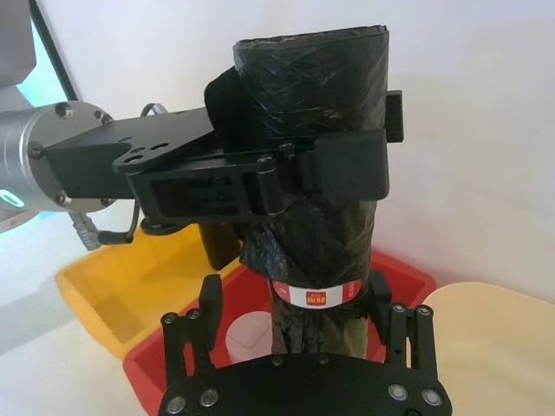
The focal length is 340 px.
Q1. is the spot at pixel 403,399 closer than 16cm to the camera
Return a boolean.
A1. True

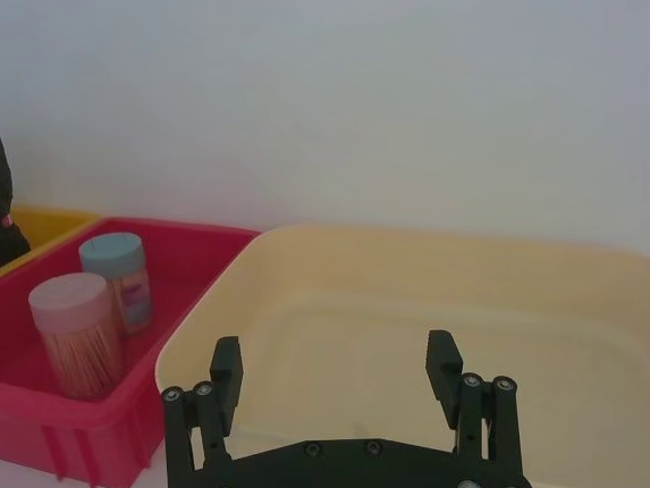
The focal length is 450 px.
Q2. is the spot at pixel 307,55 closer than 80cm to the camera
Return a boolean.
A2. True

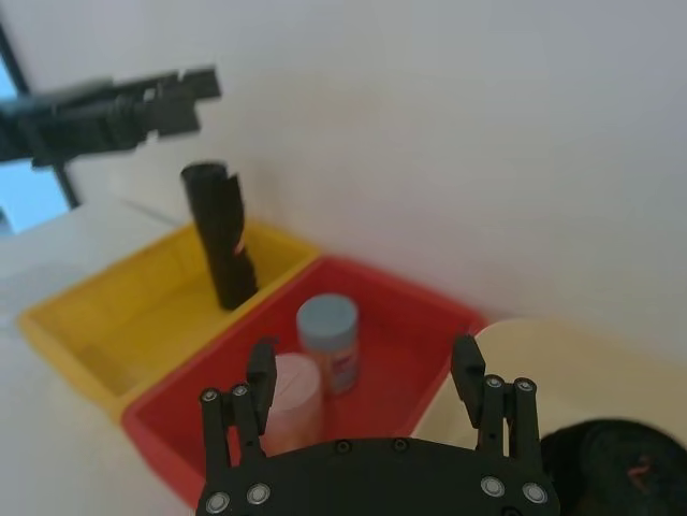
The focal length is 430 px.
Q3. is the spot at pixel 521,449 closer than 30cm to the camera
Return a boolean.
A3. True

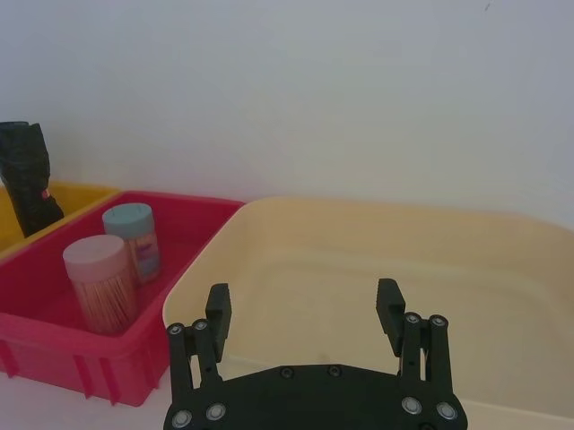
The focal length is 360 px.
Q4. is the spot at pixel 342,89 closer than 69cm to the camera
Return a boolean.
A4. True

